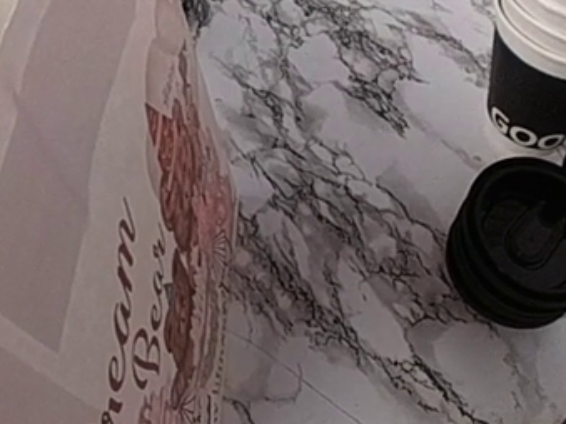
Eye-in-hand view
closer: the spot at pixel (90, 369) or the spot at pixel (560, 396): spot at pixel (90, 369)
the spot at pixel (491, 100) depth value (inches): 15.0
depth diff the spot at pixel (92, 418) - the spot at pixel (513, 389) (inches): -7.1
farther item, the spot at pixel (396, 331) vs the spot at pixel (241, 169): spot at pixel (241, 169)
